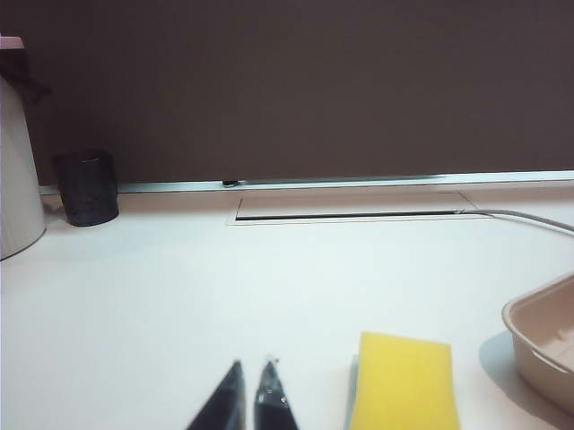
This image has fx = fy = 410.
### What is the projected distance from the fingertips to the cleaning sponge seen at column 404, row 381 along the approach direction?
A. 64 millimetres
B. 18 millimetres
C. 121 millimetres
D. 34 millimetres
C.

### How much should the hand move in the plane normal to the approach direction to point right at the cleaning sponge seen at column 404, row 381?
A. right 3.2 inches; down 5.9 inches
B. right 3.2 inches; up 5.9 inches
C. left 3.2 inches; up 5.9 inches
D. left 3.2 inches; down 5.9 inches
A.

